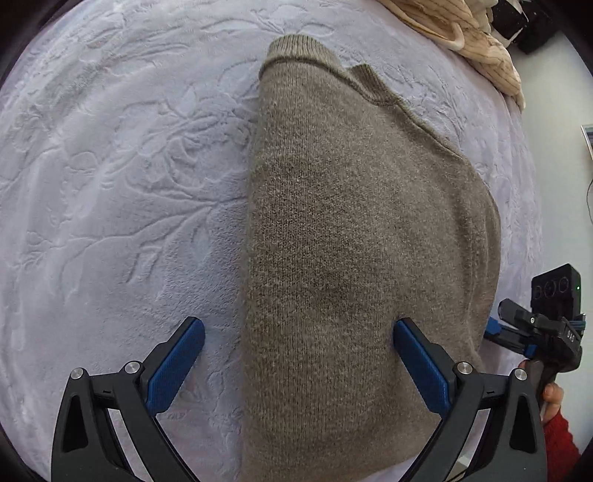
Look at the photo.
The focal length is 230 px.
For the log: distance between the surface at [341, 324] and the surface at [221, 231] (metres)? Close to 0.07 metres.
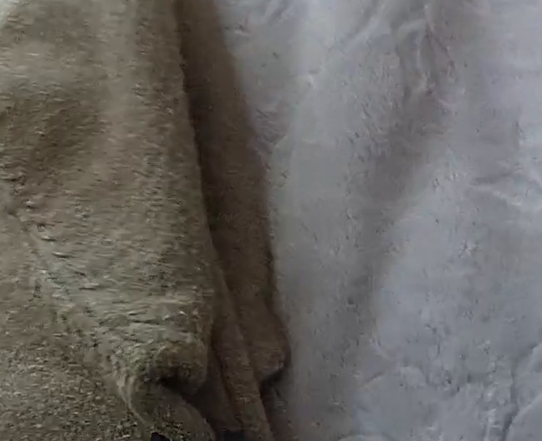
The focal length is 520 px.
For the log: distance between the surface at [511, 376] and the surface at [347, 139] (metres)? Close to 0.07 metres.
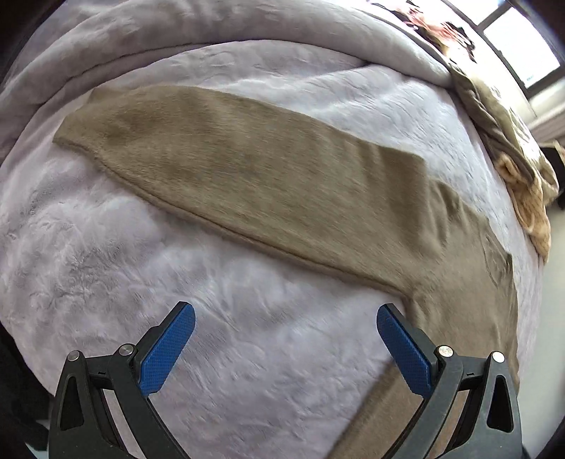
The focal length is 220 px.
For the log: distance between the surface at [267, 148] and the surface at [194, 376] (metres)? Close to 0.16 metres.
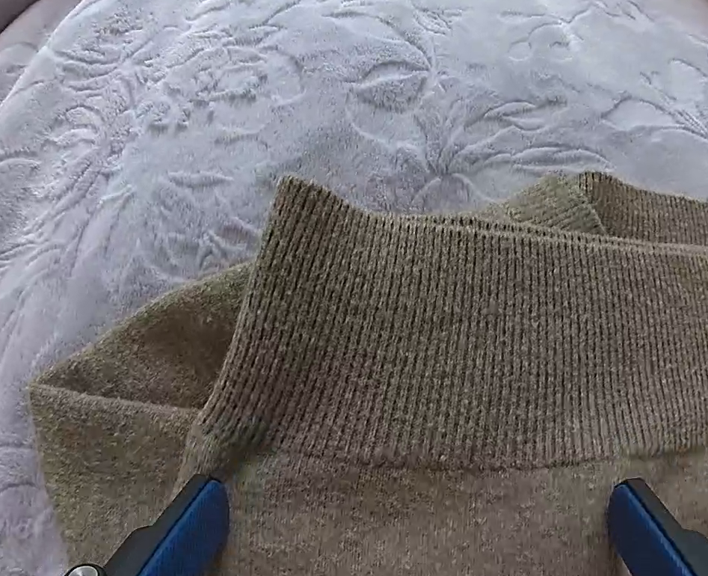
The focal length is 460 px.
For the log: distance between the surface at [317, 54] and the surface at [428, 280] (metres)? Close to 0.11 metres.
